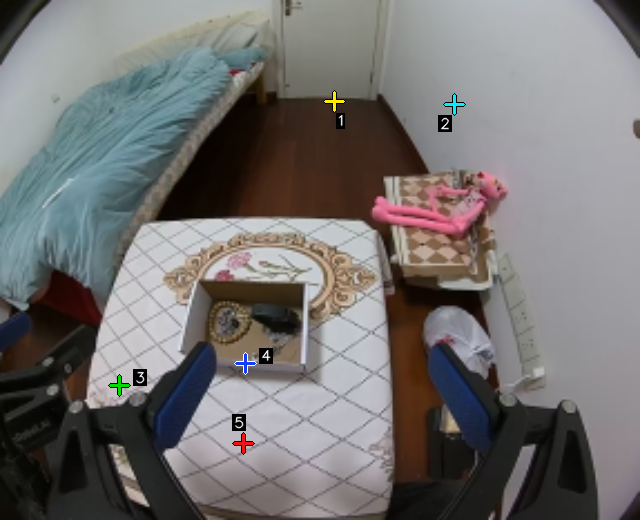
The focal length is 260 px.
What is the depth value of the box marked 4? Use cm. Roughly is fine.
32cm

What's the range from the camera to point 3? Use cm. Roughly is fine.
32cm

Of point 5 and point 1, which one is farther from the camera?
Point 1

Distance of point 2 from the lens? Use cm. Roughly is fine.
89cm

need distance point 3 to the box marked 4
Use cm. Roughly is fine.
28cm

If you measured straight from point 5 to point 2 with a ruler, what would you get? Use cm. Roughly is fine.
135cm

